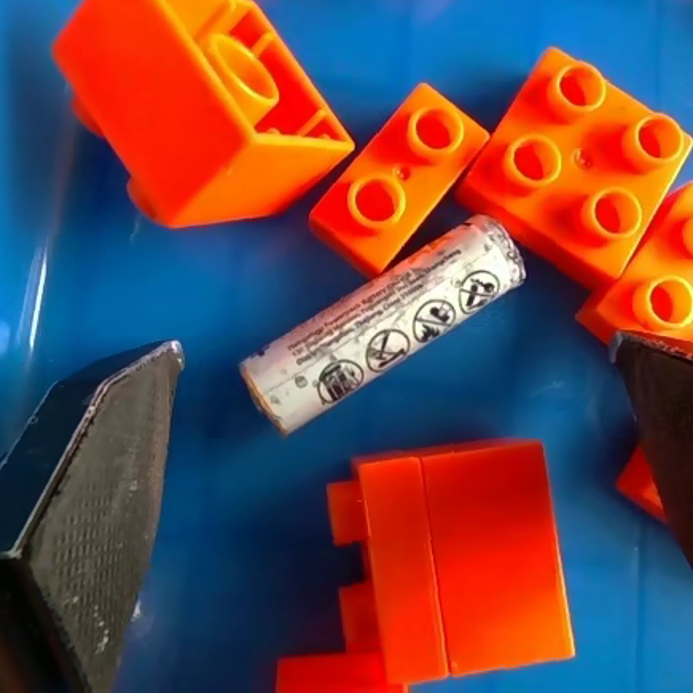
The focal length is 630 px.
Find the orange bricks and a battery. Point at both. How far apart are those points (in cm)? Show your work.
Orange bricks: pixel (196, 82), depth ≈ 8.6 cm
Battery: pixel (384, 325), depth ≈ 10.2 cm
Difference in the image plane ≈ 4.3 cm
Depth difference = 10.2 − 8.6 = 1.6 cm
Total distance = √(difference in the image plane² + depth difference²) = √(4.3² + 1.6²) = 4.6 cm
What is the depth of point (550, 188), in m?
0.11
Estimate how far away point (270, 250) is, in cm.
11.4
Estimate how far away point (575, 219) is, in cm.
10.8
